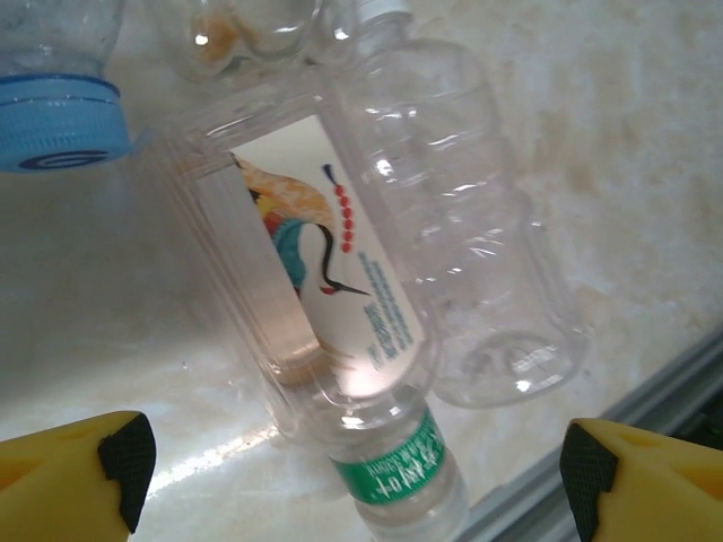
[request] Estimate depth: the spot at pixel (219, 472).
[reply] 16.0cm
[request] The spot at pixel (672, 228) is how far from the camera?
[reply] 33.8cm
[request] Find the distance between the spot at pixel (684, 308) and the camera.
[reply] 34.7cm
